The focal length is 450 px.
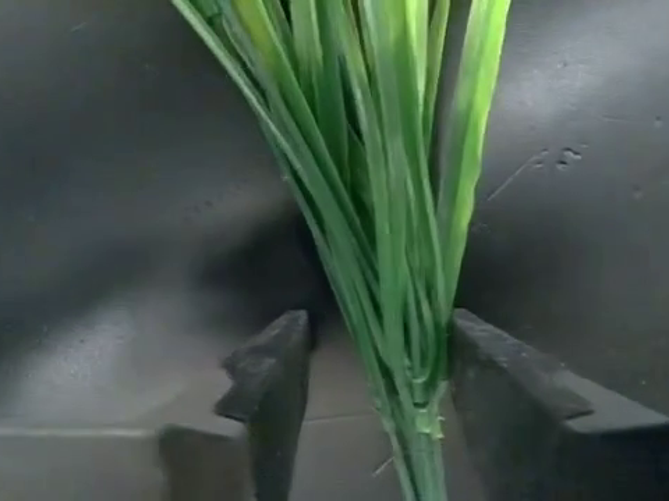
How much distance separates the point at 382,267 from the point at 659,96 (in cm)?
7.0

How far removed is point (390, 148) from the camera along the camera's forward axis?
0.293 ft

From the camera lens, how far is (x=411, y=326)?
9.8 centimetres

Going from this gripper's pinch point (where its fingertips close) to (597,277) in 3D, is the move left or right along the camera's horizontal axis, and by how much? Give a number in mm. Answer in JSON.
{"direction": "right", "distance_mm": 49}

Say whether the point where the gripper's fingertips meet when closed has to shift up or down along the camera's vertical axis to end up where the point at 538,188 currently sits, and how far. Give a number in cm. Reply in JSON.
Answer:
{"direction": "up", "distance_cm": 3.4}

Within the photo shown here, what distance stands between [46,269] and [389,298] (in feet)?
0.250

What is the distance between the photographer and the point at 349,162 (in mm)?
93

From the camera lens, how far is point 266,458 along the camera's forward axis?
0.215 feet

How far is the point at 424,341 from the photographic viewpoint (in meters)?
0.101

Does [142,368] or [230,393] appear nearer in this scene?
[230,393]

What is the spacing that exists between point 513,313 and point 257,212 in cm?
6.3

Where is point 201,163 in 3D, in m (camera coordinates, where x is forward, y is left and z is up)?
(0.097, 0.028, 0.019)

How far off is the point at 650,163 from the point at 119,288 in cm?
12.1

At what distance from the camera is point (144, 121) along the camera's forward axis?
0.097 meters

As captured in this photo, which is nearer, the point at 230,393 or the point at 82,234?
the point at 230,393

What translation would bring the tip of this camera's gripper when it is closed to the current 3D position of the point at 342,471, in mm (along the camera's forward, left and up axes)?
(4, 10, -36)

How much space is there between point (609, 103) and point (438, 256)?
0.050 m

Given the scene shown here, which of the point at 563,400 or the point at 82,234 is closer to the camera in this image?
the point at 563,400

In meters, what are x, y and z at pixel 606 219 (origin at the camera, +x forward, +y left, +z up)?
(0.100, -0.061, 0.007)

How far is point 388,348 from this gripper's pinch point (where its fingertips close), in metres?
0.010

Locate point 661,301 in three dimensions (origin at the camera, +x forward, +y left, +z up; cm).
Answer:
(10.4, -7.7, -1.2)

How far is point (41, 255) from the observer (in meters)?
0.100

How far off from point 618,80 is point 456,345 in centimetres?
6.6

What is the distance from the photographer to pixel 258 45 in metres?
0.087

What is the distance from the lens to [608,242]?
101 mm
